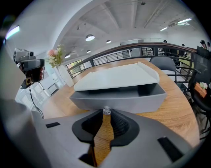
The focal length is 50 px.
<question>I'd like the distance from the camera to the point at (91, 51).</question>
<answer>~561.8 cm</answer>
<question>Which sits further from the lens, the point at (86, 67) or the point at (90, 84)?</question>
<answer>the point at (86, 67)</answer>
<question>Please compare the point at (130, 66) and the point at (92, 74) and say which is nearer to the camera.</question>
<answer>the point at (130, 66)</answer>
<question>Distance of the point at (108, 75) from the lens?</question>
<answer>~17.5 cm</answer>
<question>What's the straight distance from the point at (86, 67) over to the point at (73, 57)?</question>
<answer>~245.5 cm</answer>
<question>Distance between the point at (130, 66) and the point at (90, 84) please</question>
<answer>~16.3 cm</answer>
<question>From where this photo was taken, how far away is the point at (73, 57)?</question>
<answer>~476.4 cm</answer>
